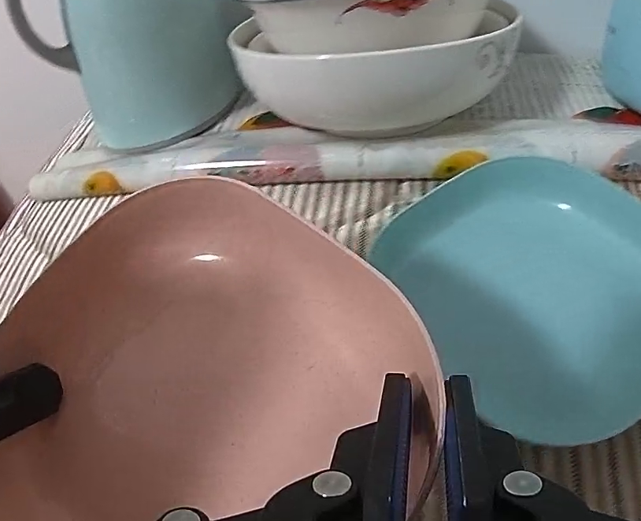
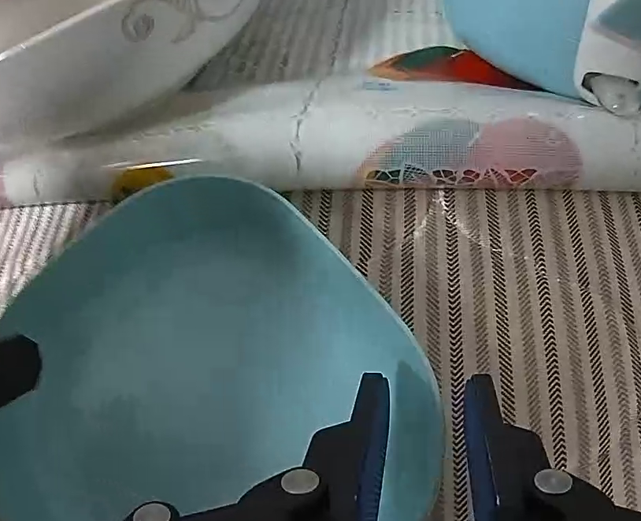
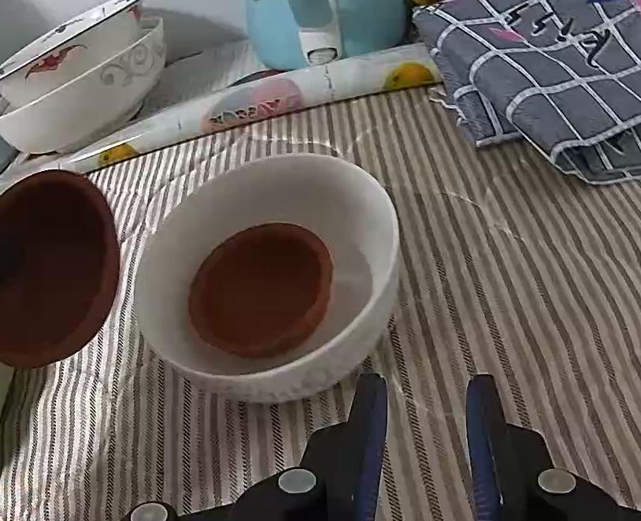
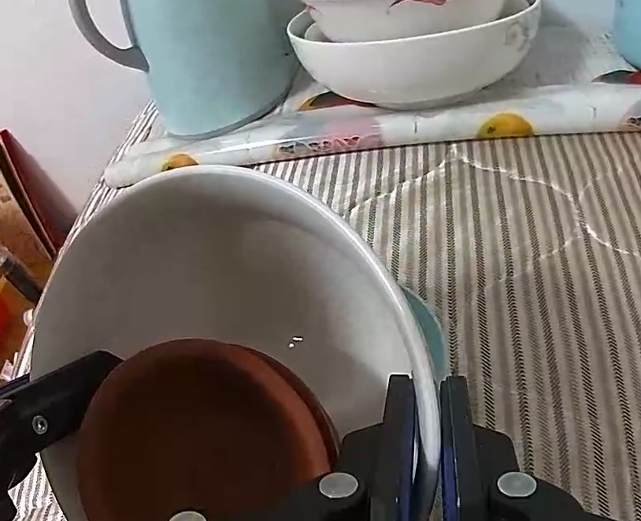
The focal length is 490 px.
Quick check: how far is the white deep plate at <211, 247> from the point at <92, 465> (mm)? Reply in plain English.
They're about 73 millimeters apart.
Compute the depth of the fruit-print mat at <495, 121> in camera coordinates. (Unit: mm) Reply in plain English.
Maybe 296 millimeters.
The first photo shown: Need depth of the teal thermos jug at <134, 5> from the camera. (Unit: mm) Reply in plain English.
Maybe 283 millimeters.
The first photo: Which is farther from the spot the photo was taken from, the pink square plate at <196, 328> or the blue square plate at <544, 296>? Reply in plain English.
I think the blue square plate.
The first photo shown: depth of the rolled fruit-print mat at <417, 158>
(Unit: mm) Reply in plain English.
Looks like 269 millimeters.
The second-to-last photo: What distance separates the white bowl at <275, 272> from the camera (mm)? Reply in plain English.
Around 229 millimeters.
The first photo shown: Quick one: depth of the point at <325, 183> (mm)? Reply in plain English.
294 millimeters, roughly.
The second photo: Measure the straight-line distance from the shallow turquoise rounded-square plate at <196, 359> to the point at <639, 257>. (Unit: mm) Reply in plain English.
Approximately 164 millimeters.
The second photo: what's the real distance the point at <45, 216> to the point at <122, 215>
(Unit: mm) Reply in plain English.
I get 77 millimeters.
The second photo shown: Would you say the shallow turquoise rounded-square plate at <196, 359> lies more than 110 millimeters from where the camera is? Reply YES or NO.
YES.
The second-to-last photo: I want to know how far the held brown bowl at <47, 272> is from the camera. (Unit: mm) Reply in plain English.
The held brown bowl at <47, 272> sits about 169 millimeters away.
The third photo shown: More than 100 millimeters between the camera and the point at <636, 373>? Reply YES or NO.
YES.
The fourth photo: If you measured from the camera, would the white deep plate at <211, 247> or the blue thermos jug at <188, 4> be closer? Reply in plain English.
The white deep plate is closest.
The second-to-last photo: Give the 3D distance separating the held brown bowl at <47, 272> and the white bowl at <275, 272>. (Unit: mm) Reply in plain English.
I get 106 millimeters.
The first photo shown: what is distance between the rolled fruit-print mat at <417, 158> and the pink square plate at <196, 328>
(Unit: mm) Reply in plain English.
Roughly 165 millimeters.
